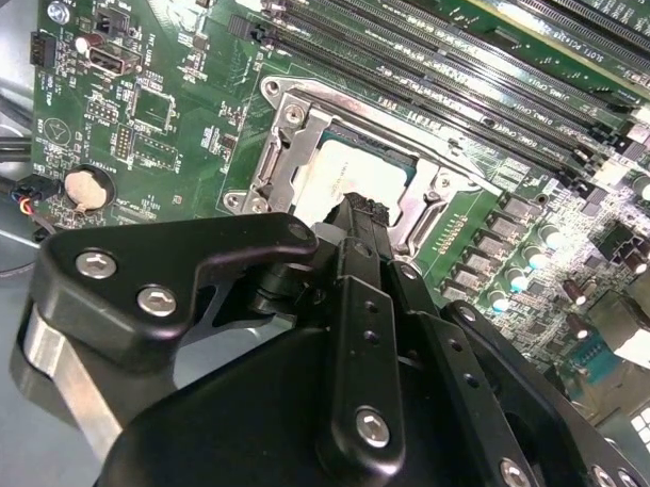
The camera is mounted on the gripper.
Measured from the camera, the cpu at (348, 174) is 179 mm away.
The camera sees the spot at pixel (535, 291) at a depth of 209 mm.
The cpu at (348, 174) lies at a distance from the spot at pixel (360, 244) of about 64 mm.
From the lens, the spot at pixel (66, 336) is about 68 mm away.
